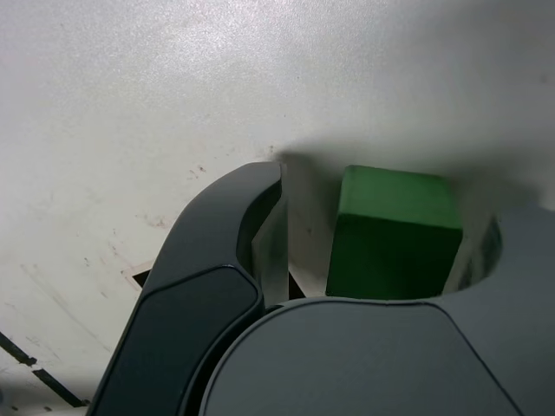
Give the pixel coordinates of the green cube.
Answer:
(394,227)

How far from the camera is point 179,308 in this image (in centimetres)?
6.8

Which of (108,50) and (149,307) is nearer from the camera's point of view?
(149,307)

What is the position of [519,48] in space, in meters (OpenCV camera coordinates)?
(0.080, -0.053, 0.111)

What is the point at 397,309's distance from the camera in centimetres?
6.0

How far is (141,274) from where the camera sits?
0.21 meters

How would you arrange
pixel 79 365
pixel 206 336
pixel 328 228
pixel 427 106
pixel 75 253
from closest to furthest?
pixel 206 336 < pixel 427 106 < pixel 328 228 < pixel 75 253 < pixel 79 365

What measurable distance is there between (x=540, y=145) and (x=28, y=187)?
25.4 centimetres

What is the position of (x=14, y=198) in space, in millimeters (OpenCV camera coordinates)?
(-158, -6, 204)

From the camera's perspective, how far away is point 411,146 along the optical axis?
135mm

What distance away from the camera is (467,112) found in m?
0.12

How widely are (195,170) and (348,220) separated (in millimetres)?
86

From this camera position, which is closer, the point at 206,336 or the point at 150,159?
the point at 206,336

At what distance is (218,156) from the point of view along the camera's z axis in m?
0.16

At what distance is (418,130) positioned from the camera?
13.1cm

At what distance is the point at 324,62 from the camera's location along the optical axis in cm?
12.7

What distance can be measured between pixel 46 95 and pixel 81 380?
0.27 m

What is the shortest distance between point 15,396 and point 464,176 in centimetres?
46.3
